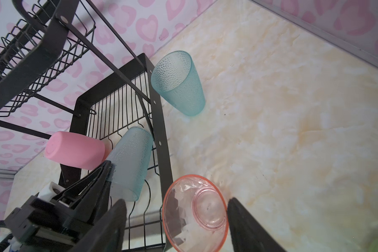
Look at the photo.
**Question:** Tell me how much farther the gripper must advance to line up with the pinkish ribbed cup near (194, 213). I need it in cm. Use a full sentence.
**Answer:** Along the gripper's pointing direction, the pinkish ribbed cup near (194, 213) lies ahead of the fingertips by 9.5 cm.

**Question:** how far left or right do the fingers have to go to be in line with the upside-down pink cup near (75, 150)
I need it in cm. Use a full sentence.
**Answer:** The sideways correction needed to align the end effector with the upside-down pink cup near (75, 150) is 22.2 cm left.

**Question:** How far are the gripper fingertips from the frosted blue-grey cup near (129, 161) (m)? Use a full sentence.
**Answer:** From the end effector fingertips to the frosted blue-grey cup near (129, 161) it is 0.152 m.

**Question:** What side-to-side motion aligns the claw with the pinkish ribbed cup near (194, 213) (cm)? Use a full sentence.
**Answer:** Seen from the wrist camera, the pinkish ribbed cup near (194, 213) is offset from the fingertips by 3.7 cm right.

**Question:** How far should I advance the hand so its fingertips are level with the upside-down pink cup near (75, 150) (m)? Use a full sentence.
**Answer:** To be level with the upside-down pink cup near (75, 150), the gripper must still advance 0.201 m.

